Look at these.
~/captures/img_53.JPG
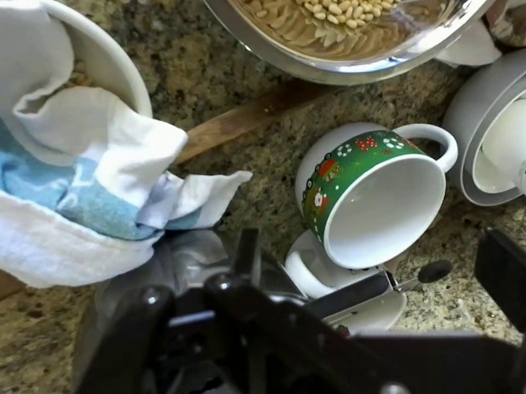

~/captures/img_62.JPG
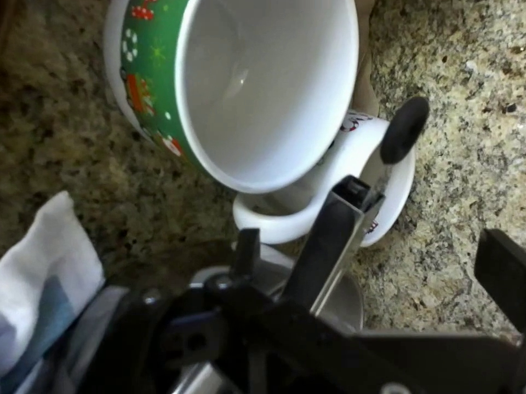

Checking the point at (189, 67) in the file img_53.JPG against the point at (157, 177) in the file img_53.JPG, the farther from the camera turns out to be the point at (189, 67) in the file img_53.JPG.
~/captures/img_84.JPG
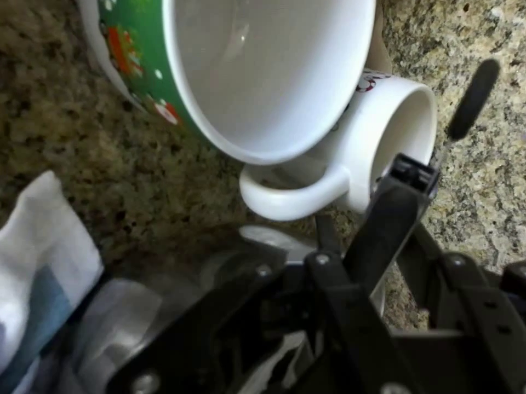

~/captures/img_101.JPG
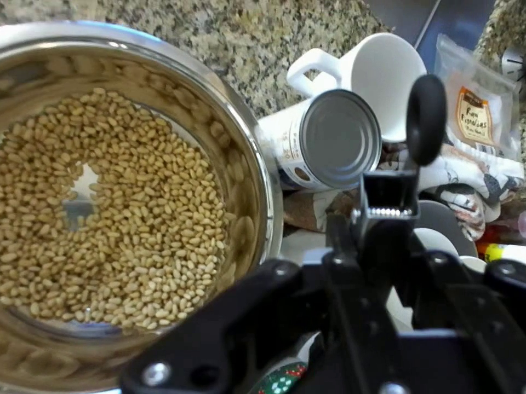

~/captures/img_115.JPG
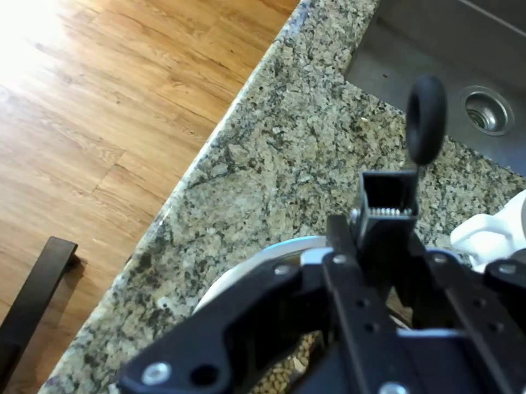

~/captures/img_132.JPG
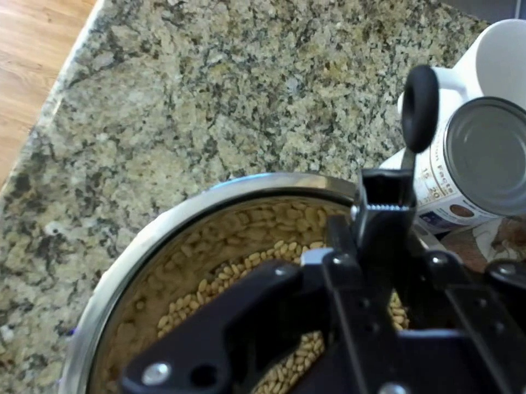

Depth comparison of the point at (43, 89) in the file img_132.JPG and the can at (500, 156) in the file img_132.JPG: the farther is the point at (43, 89) in the file img_132.JPG.
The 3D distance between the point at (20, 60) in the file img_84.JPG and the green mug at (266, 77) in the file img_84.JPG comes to 0.113m.
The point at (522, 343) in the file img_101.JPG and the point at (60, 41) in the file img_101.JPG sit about 0.274m from each other.
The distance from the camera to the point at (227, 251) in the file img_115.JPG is 0.367m.
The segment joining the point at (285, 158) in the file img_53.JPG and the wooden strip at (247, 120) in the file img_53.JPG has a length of 0.075m.
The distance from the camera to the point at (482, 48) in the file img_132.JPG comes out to 0.278m.
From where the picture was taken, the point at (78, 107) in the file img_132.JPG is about 0.313m away.
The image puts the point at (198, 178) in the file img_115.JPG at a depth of 0.391m.
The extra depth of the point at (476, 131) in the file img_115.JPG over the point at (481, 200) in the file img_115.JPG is 0.268m.
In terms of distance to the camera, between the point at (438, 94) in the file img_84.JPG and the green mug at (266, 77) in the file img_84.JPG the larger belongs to the point at (438, 94) in the file img_84.JPG.
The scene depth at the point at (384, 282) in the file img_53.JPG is 0.255m.
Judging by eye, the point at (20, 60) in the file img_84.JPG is 0.174m from the camera.
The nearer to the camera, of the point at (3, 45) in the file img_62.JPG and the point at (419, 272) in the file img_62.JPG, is the point at (3, 45) in the file img_62.JPG.
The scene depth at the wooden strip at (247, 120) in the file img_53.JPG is 0.300m.
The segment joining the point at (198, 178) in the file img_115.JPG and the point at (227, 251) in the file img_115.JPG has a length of 0.077m.
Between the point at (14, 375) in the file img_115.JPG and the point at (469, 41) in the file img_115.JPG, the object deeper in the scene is the point at (14, 375) in the file img_115.JPG.
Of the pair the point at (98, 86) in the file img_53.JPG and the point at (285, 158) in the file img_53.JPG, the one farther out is the point at (285, 158) in the file img_53.JPG.
